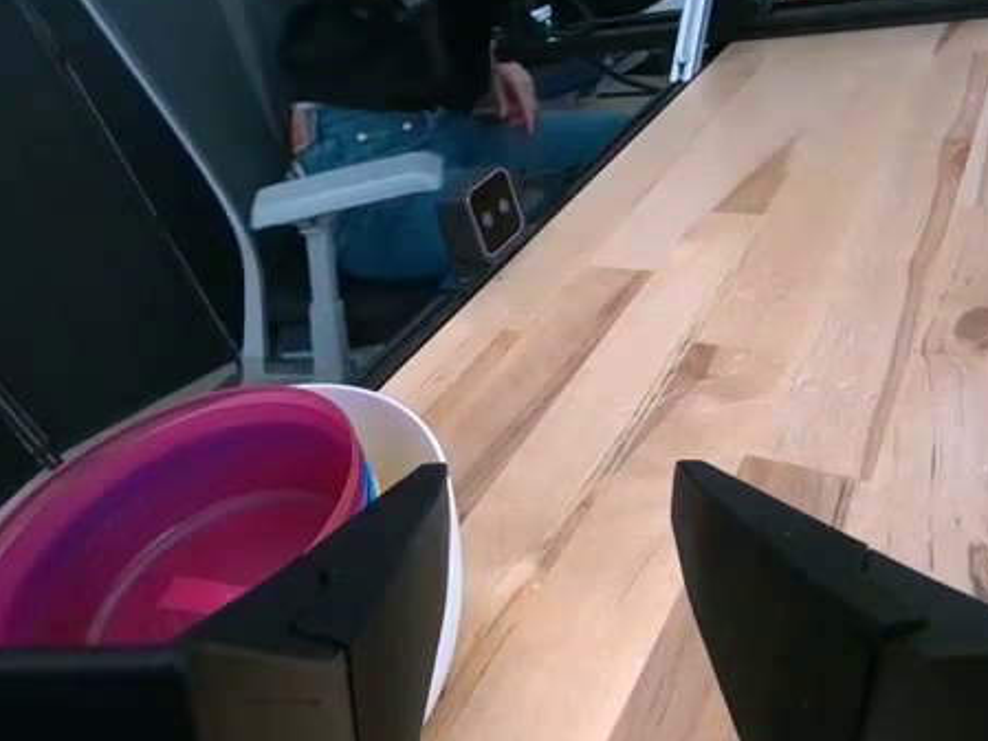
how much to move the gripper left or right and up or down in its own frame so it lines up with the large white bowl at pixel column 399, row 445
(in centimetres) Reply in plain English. The alignment correction needed for the large white bowl at pixel column 399, row 445 in the end effector's frame is 4.8 centimetres left and 5.9 centimetres down.
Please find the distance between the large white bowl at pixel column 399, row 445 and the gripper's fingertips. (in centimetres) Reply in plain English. Right now, the large white bowl at pixel column 399, row 445 is 15.2 centimetres from the gripper tips.
